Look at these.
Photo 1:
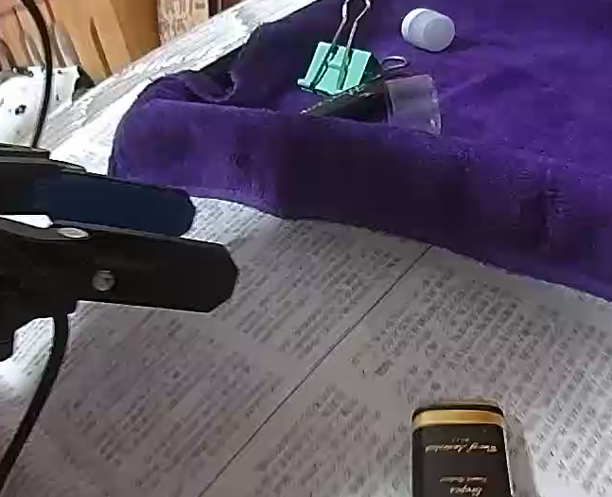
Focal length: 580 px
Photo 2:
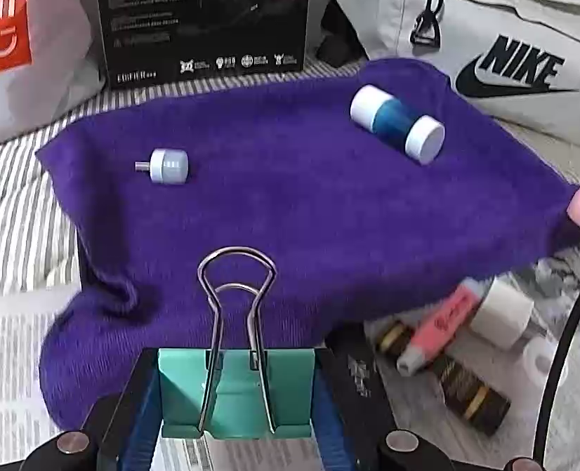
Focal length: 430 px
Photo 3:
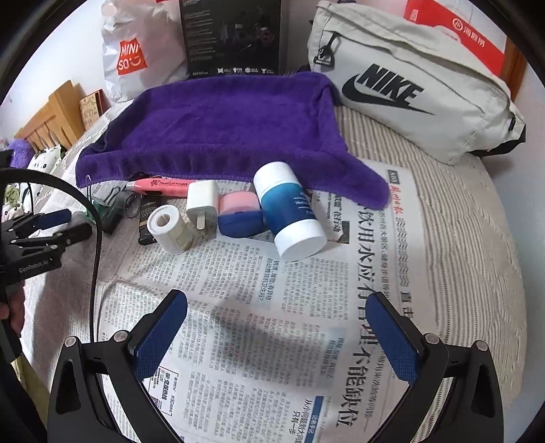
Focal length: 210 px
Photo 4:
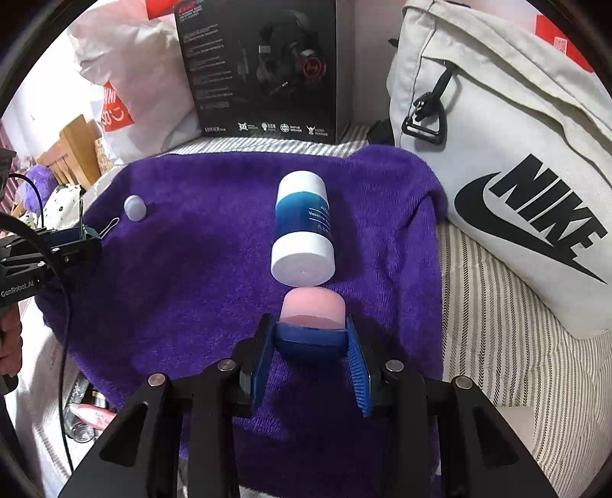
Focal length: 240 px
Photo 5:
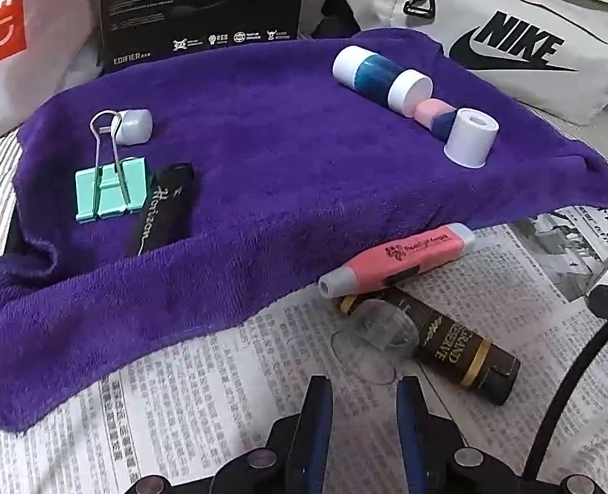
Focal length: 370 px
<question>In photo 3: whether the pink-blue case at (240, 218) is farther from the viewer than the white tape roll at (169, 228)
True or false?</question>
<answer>True</answer>
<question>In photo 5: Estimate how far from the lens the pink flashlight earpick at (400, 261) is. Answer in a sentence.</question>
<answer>Along the camera's viewing axis, the pink flashlight earpick at (400, 261) is 14.4 centimeters out.</answer>
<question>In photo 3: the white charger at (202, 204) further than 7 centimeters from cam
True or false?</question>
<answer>True</answer>
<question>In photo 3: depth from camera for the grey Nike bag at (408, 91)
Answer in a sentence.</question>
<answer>The grey Nike bag at (408, 91) sits 19.7 centimeters from the camera.</answer>
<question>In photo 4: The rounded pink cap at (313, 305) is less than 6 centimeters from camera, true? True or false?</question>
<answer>False</answer>
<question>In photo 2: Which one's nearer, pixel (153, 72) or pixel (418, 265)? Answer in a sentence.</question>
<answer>When pixel (153, 72) and pixel (418, 265) are compared by distance to the camera, the closer is pixel (418, 265).</answer>
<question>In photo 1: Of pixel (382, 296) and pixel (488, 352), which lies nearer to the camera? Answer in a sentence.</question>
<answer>In the comparison between pixel (382, 296) and pixel (488, 352), the closer to the camera is pixel (488, 352).</answer>
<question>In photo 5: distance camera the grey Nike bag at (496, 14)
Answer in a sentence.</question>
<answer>The grey Nike bag at (496, 14) appears at a camera distance of 28.0 centimeters.</answer>
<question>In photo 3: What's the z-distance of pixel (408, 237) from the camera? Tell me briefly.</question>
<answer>The depth of pixel (408, 237) is 16.9 centimeters.</answer>
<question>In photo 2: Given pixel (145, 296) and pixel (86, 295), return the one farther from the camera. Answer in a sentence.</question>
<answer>Given pixel (145, 296) and pixel (86, 295), the farther one from the lens is pixel (145, 296).</answer>
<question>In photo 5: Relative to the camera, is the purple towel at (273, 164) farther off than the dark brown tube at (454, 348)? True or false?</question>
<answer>True</answer>
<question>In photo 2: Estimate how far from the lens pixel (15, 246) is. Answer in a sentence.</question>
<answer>By my estimate, pixel (15, 246) is 24.5 centimeters from the camera.</answer>
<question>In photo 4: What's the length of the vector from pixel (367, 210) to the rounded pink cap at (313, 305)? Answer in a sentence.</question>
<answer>Measured point to point, pixel (367, 210) and the rounded pink cap at (313, 305) are 9.4 centimeters apart.</answer>
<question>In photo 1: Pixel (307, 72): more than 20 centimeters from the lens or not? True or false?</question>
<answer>True</answer>
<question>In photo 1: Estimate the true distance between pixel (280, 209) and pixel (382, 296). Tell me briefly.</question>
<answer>Between pixel (280, 209) and pixel (382, 296), the distance is 6.4 centimeters.</answer>
